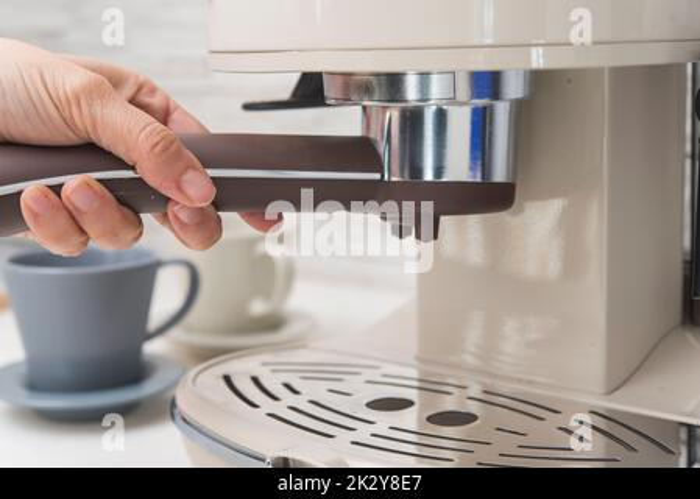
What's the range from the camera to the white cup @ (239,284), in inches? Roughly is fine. 43 inches
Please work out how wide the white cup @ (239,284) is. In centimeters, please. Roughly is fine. 7 centimeters
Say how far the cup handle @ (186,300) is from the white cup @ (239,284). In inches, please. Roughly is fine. 2 inches
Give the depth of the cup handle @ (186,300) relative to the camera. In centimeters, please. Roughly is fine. 106 centimeters
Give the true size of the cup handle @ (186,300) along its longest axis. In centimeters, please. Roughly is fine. 5 centimeters
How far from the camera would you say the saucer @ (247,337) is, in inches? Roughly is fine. 43 inches
